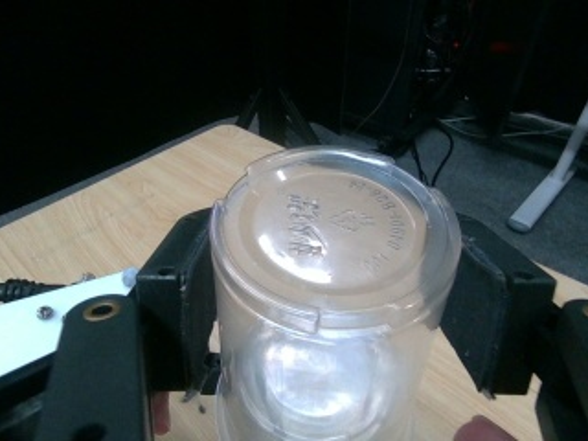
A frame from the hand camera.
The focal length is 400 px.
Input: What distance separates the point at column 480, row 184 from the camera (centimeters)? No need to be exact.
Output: roughly 154cm
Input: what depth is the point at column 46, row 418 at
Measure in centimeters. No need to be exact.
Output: roughly 4cm
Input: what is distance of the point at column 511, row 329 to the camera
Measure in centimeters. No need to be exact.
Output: roughly 7cm
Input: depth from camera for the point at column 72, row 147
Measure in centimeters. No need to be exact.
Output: roughly 101cm
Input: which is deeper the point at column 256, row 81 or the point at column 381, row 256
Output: the point at column 256, row 81
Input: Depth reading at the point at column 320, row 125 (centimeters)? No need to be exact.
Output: roughly 168cm
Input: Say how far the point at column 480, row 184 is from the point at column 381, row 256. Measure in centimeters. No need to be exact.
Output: roughly 163cm
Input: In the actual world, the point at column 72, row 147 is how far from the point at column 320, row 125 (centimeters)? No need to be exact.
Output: roughly 98cm
